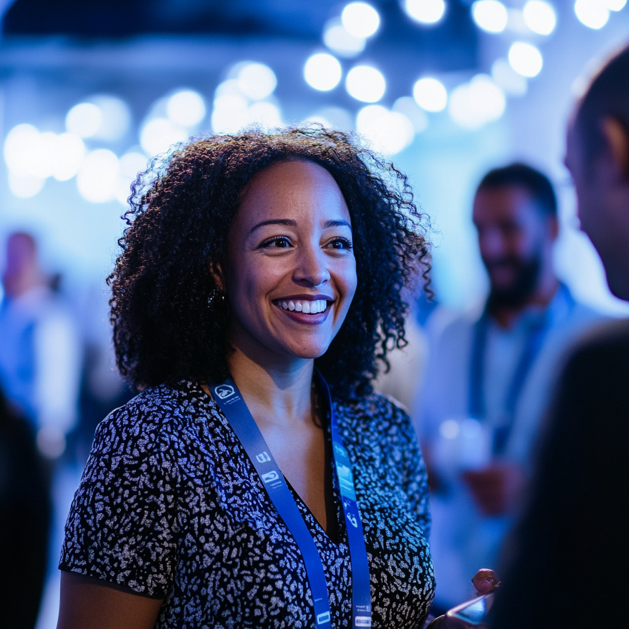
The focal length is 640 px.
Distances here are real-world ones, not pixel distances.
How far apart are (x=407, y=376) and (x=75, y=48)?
6.57 m

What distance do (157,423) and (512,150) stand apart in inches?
164

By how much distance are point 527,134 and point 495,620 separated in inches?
177

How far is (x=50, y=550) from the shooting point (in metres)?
2.33

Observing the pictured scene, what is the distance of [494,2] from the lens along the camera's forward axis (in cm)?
407

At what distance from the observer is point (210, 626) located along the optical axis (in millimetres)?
1344

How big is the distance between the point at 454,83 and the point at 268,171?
5258mm

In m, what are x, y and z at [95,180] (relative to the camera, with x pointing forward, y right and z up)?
(7.79, -2.64, 1.62)

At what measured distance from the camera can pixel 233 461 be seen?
1510mm

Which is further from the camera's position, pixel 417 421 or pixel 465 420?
pixel 417 421

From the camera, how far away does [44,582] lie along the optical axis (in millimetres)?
2330

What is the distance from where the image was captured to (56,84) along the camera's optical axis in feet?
28.1

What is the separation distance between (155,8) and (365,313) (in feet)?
18.0

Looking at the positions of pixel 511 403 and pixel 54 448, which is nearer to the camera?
pixel 511 403

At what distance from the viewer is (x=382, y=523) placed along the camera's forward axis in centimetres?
162

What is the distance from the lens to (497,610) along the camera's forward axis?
81cm

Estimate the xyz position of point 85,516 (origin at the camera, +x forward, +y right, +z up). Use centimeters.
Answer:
(137, -49, -43)

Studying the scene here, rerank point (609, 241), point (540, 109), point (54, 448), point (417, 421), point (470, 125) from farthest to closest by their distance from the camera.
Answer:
point (470, 125) → point (54, 448) → point (540, 109) → point (417, 421) → point (609, 241)

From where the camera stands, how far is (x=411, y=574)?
5.15 ft

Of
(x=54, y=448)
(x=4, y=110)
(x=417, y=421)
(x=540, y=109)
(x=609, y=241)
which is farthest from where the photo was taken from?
(x=4, y=110)

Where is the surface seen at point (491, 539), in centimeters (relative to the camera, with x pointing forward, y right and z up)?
(239, 66, -84)

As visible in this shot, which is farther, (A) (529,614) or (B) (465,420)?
(B) (465,420)

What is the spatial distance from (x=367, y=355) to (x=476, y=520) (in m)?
0.83
